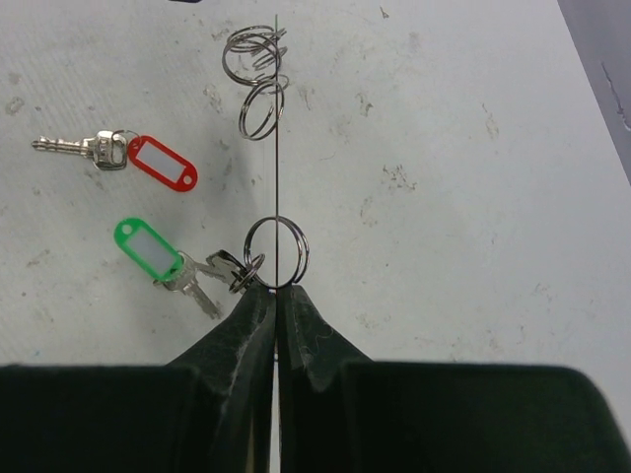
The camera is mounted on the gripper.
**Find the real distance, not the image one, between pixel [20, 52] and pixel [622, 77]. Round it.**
About 0.66 m.

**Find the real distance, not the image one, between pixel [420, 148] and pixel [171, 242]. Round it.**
About 0.24 m.

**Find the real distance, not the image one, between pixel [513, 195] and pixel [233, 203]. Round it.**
About 0.31 m.

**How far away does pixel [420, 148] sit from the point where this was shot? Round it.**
About 0.40 m.

